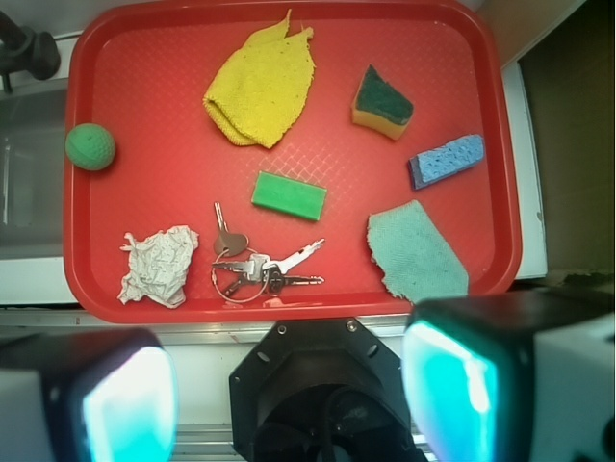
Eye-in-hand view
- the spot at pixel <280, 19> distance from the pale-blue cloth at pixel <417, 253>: 25.6 centimetres
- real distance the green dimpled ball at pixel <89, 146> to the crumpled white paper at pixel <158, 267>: 11.8 centimetres
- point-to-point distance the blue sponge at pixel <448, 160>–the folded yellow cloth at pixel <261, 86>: 18.1 centimetres
